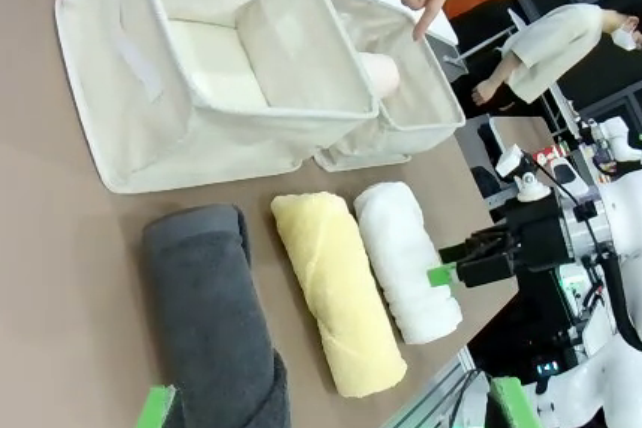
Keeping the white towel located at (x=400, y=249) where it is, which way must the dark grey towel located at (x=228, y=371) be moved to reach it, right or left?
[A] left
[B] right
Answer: [B] right
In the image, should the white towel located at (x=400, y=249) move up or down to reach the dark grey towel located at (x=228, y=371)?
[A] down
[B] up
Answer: [A] down
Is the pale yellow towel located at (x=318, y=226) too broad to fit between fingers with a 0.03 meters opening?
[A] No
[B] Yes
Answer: [B] Yes
